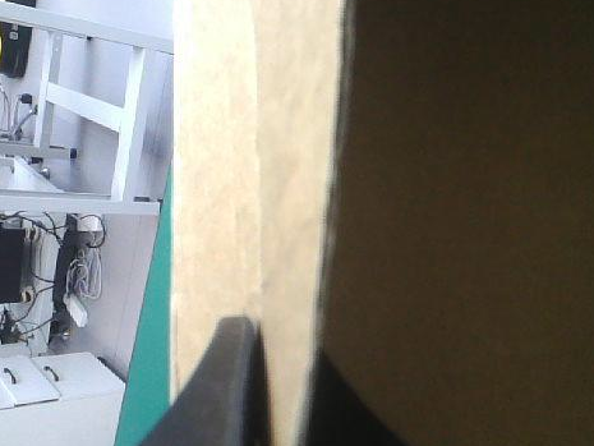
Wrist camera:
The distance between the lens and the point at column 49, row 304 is 91.8 inches.
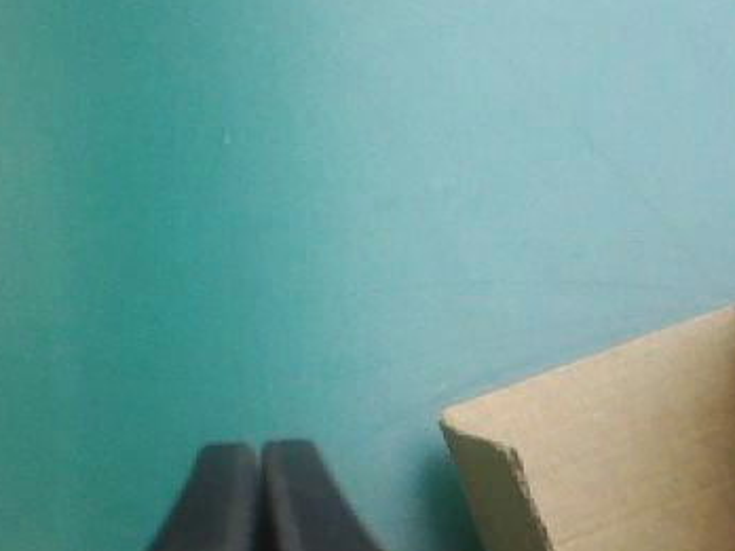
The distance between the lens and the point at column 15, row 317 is 15.1 inches.
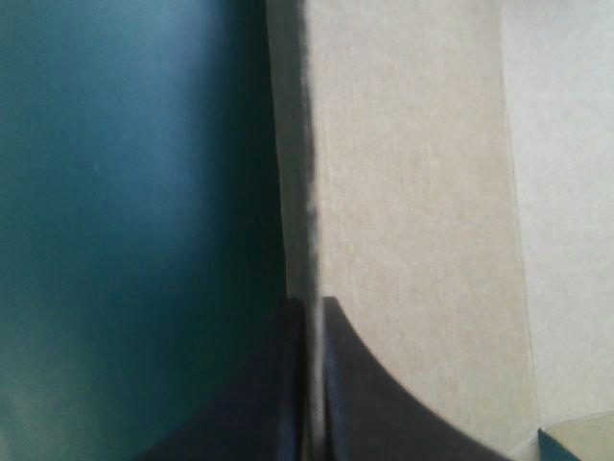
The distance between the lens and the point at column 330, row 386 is 3.1 inches.
